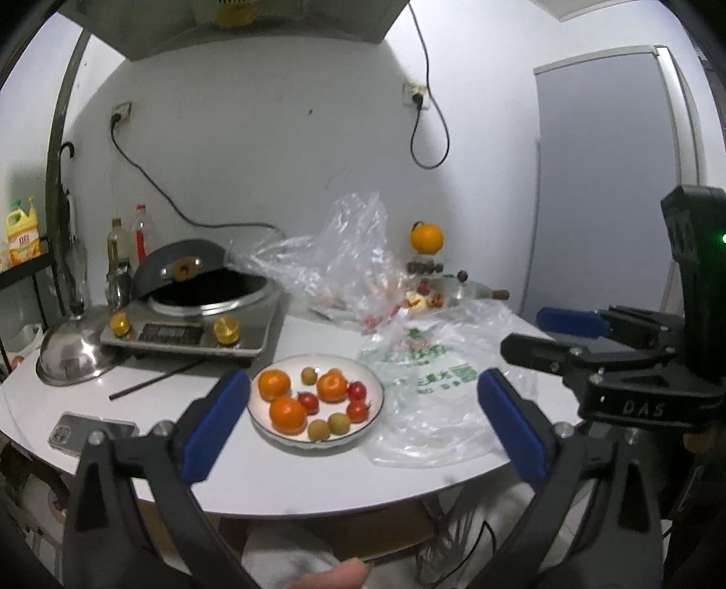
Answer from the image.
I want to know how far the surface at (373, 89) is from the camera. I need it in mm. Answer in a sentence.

The image puts the surface at (373, 89) at a depth of 698 millimeters.

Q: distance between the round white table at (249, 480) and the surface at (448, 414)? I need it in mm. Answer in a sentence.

The distance separating the round white table at (249, 480) and the surface at (448, 414) is roughly 262 millimeters.

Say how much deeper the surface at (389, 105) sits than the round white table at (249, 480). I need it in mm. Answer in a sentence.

The offset in depth of the surface at (389, 105) relative to the round white table at (249, 480) is 500 millimeters.

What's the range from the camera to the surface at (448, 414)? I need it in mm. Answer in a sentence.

The surface at (448, 414) sits 337 millimeters from the camera.

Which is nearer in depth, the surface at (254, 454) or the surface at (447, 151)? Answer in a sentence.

Between the surface at (254, 454) and the surface at (447, 151), the lens is nearest to the surface at (254, 454).

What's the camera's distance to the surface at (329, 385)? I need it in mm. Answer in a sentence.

The depth at the surface at (329, 385) is 343 millimeters.

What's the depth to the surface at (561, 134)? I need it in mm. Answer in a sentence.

The image puts the surface at (561, 134) at a depth of 557 millimeters.

